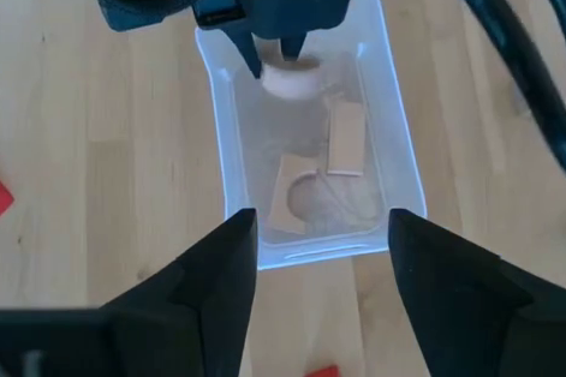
| the plain light-wood block at [346, 113] depth from viewpoint (cm) | 34 |
| the plain light-wood block at [346, 113] breadth (cm) | 3 |
| the plain light-wood block at [346, 113] maximum length (cm) | 6 |
